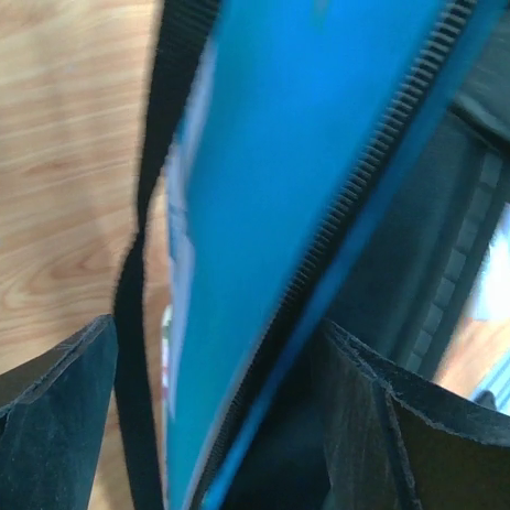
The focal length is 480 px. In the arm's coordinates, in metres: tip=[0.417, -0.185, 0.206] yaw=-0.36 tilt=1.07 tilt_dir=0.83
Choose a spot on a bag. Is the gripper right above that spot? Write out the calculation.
Bag: pixel (343, 178)
Where the gripper would land: (212, 324)
Error right in the image: about 0.003 m
Error up in the image: about 0.037 m
Image right, in the arm's axes = (cos(yaw), sin(yaw)) = (cos(-0.36), sin(-0.36)) = (0.936, -0.352)
Image up, in the arm's axes = (-sin(yaw), cos(yaw)) = (0.352, 0.936)
Move = error right * image right + error up * image up = 0.003 * (0.936, -0.352) + 0.037 * (0.352, 0.936) = (0.016, 0.034) m
New position = tip + move = (0.417, -0.185) + (0.016, 0.034) = (0.433, -0.151) m
Distance to move = sqrt(0.016^2 + 0.034^2) = 0.038 m
Lined up (within 0.02 m)? 0.038 >= 0.02, so no
